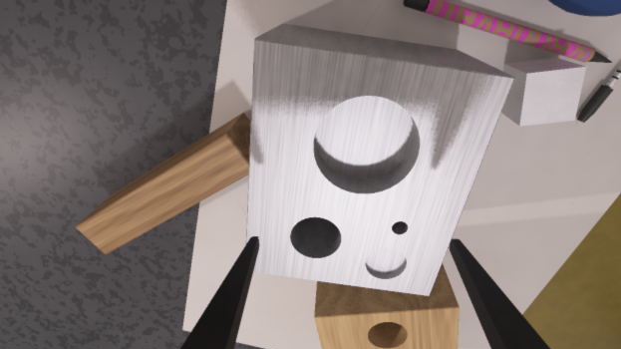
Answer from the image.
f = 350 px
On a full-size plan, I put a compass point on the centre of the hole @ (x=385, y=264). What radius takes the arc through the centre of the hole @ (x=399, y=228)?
2.3 centimetres
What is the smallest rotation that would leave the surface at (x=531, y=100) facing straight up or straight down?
0°
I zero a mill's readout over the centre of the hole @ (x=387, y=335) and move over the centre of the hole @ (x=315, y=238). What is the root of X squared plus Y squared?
8.4 centimetres
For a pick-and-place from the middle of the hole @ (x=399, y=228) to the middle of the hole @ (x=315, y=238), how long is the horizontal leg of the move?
4.1 centimetres
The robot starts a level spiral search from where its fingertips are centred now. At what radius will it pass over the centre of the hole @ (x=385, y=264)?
4.4 centimetres
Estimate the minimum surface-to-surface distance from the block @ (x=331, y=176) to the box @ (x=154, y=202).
0.4 centimetres
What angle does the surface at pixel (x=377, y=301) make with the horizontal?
90°
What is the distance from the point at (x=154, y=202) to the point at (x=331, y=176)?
11.7 centimetres
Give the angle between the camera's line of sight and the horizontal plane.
62°
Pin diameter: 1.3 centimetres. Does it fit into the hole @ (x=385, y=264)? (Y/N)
Y
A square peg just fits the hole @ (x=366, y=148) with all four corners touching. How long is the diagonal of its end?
4.6 centimetres
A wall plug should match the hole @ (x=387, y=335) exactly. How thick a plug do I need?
2.4 centimetres
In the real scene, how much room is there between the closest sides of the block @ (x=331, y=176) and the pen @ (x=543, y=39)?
1.3 centimetres
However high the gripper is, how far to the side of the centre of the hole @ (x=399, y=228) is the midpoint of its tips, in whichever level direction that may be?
3.0 centimetres
